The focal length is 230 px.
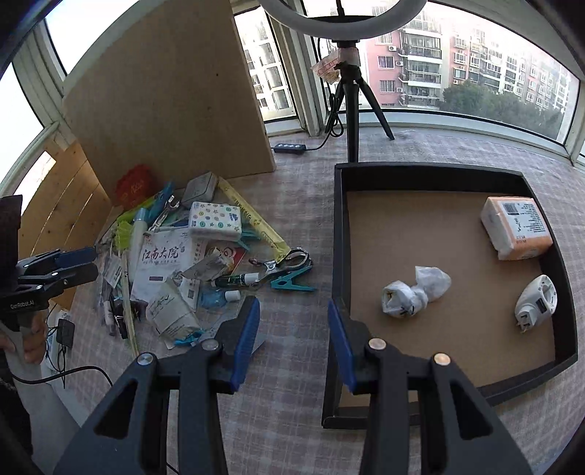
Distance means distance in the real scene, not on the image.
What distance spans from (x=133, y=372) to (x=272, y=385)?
0.198 m

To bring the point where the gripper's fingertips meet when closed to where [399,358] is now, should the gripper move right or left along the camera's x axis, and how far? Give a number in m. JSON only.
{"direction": "right", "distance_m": 0.037}

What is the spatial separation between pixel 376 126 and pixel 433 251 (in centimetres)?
31.5

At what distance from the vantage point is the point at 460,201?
0.900 feet

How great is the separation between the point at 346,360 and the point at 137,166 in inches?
21.71

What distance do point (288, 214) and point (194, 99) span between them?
0.269 m

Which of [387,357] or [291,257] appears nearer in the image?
[387,357]

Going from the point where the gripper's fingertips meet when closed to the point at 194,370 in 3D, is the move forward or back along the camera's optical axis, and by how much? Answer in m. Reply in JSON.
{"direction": "back", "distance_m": 0.067}

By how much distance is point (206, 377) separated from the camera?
0.060 metres

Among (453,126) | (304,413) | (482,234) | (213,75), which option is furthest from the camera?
(453,126)

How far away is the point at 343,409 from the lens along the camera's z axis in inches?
6.80

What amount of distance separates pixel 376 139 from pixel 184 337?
1.562 feet

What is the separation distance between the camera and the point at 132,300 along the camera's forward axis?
11.04 inches

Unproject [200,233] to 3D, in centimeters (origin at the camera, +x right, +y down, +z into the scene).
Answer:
(-12.4, -1.4, 28.4)

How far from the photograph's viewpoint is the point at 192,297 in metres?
0.280

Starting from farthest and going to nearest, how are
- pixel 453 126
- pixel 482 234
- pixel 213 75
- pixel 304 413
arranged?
pixel 453 126 > pixel 213 75 > pixel 482 234 > pixel 304 413

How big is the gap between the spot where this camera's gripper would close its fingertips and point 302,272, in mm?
135

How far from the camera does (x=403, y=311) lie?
20.1cm

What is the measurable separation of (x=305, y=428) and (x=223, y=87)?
19.02 inches

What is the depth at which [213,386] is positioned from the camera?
0.061 meters

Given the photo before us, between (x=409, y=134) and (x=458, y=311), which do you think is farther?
(x=409, y=134)

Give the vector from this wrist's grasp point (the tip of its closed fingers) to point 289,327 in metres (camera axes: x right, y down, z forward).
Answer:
(-0.005, 0.060, 0.118)

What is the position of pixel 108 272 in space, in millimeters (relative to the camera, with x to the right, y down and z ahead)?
(-362, 57, 329)

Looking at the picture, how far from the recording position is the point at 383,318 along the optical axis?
0.734 feet

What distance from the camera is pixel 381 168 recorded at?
11.39 inches

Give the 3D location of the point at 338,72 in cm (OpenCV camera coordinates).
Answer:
(7.0, -26.6, 27.2)

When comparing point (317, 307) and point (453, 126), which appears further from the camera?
point (453, 126)
